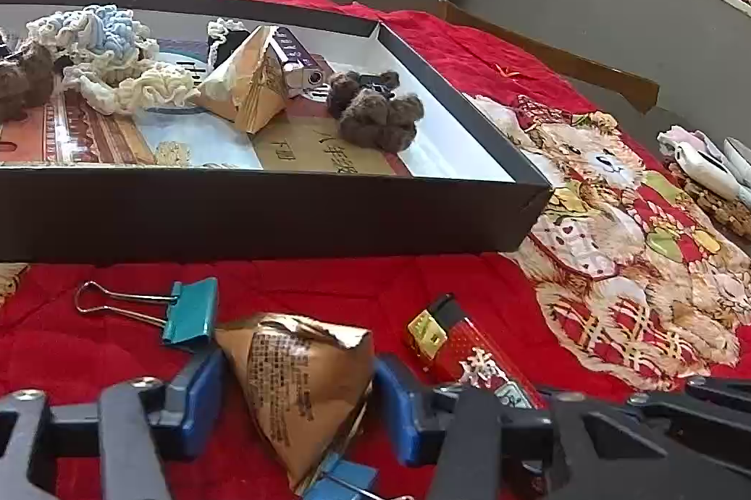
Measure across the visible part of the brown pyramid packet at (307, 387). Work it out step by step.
Real span ≈ 3.6 cm
Endpoints: (250, 414), (374, 357)
Span in pixels = √((374 − 250)² + (414 − 357)²) = 136 px
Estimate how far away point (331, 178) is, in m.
0.196
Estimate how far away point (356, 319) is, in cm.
20.2
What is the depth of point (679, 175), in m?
0.499
